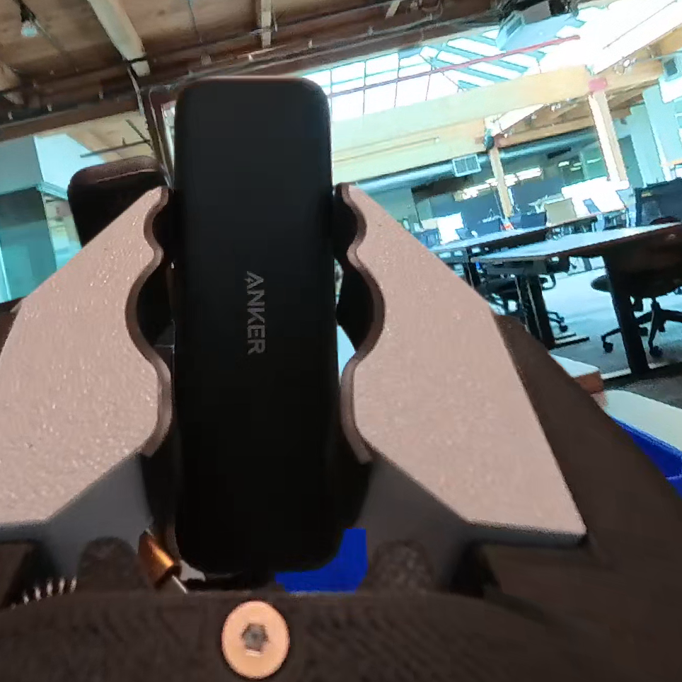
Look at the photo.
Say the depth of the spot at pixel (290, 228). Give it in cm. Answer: around 13.3 cm
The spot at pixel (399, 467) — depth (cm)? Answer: around 7.4 cm
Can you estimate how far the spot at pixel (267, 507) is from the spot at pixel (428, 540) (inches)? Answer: around 2.8 in
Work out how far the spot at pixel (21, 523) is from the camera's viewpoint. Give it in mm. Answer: around 62 mm
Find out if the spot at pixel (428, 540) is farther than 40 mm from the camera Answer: yes
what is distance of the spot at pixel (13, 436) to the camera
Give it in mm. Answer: around 69 mm
